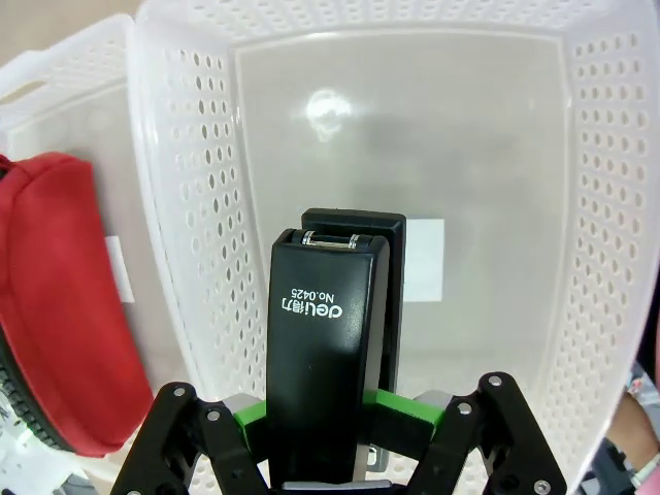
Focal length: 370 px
I'd like the distance from the camera to the red pouch near column 62, row 299. Report lengths in metres. Leave out the unit.
0.187
which of the spot at column 114, row 177 and the spot at column 354, row 335 does the camera see from farther away
spot at column 114, row 177
The spot at column 114, row 177 and the red pouch near column 62, row 299: distance (metres)? Leave out the unit.
0.085
